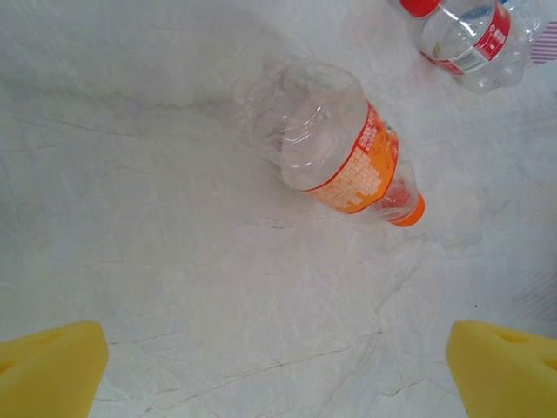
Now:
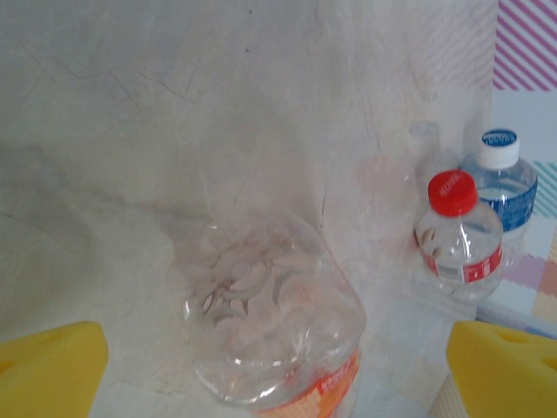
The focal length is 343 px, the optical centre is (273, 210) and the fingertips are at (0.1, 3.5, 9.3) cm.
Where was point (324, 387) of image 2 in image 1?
[363, 146]
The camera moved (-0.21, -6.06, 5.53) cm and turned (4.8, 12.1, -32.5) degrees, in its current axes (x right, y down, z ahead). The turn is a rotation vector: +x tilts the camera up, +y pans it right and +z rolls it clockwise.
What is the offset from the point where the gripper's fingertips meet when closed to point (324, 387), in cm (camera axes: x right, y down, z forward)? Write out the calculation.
Match in image 1: (363, 146)
Lens distortion: small
With the camera's turn undone = (363, 146) rotated by (-4.8, -12.1, 32.5) degrees = (303, 212)
Disparity in y = 212 − 387 = -175 px
Pixels from centre = 212 − 210 = 2 px
Depth = (focal length × move down − pixels from centre × move ahead) ÷ disparity = (343 × (-6.06) − 2 × 5.53) ÷ (-175) = (-2078.58 − 11.06) ÷ (-175) = -2089.64 ÷ (-175) = 11.9 cm
Right of the camera = (x − centre x) × depth ÷ focal length = (324 − 273) × 11.9 ÷ 343 = 1.8 cm
Down from the camera = (y − centre y) × depth ÷ focal length = (387 − 210) × 11.9 ÷ 343 = 6.1 cm
Offset = (right, down, depth) − fingertips = (1.8, 6.1, 11.9) − (0.1, 3.5, 9.3) = (1.7, 2.6, 2.6) cm
Between the fingers? no
